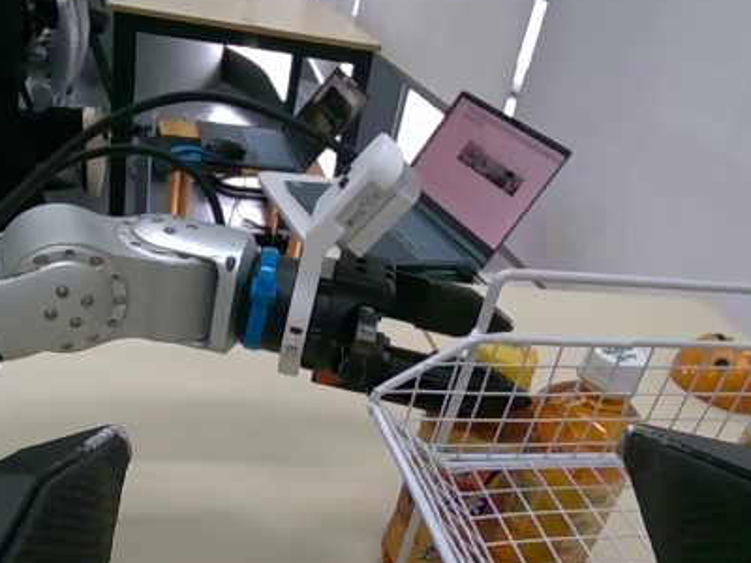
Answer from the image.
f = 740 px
Q: In a NumPy image array indexed as img[row, col] with row 0 at the top, is the row index of the laptop smaller than that of the white cap at [614, 368]?
A: yes
Q: If each object's y is its pixel distance from the top edge of the image, which is farther from zero, the laptop or the white cap at [614, 368]?
A: the white cap
